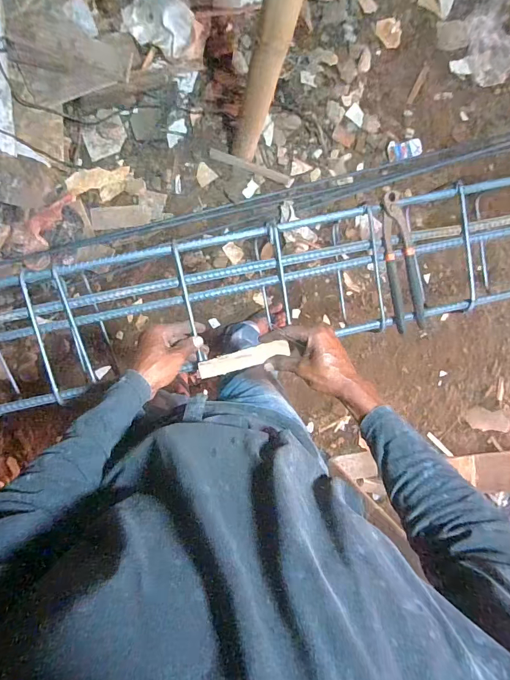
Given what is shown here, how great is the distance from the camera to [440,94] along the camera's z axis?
1.404 metres

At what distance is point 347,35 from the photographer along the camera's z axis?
1.389m

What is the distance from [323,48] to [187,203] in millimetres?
716

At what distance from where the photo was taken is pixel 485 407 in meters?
1.387

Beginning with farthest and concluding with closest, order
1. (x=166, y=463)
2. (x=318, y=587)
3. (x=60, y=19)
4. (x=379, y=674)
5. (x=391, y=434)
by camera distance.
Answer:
(x=60, y=19), (x=391, y=434), (x=166, y=463), (x=318, y=587), (x=379, y=674)

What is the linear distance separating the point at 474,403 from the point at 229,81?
1.444 meters

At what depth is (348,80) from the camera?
1.369m

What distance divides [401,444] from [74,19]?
160.0cm

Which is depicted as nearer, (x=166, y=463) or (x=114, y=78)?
(x=166, y=463)

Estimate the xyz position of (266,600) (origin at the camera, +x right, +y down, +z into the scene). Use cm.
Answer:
(0.7, 15.7, 21.8)

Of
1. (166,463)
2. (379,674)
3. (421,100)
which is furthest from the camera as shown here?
(421,100)

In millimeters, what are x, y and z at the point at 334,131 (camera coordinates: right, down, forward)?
(273, -719, 1351)

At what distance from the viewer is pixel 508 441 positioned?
137.2cm

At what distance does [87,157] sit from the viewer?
1298 mm

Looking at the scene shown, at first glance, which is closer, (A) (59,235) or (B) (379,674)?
(B) (379,674)

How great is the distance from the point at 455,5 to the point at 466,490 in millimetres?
1728

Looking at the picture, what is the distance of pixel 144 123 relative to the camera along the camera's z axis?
1.327 m

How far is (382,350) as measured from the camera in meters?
1.379

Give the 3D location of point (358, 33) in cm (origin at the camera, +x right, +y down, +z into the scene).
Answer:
(35.8, -106.3, 138.3)

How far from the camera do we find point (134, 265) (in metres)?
1.320

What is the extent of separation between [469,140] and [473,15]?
42.8 centimetres

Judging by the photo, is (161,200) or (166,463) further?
(161,200)

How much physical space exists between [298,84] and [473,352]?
1.129 metres
